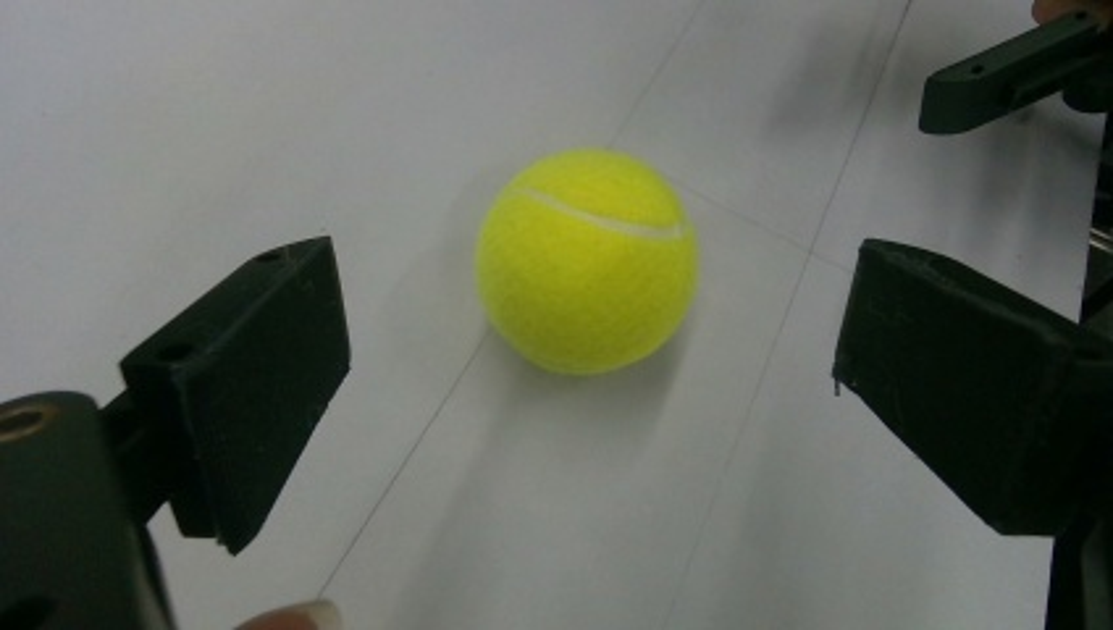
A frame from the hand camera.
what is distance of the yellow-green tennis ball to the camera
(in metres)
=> 0.144 m
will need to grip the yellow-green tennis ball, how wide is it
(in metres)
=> 0.062 m
